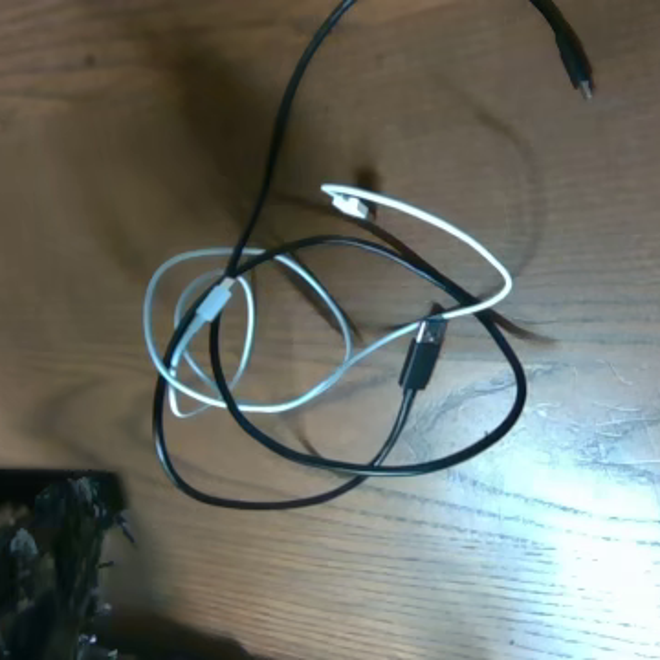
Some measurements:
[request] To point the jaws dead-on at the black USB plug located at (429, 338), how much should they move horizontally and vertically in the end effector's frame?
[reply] right by 2.4 centimeters / down by 6.5 centimeters
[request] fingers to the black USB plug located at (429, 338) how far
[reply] around 22.3 centimeters
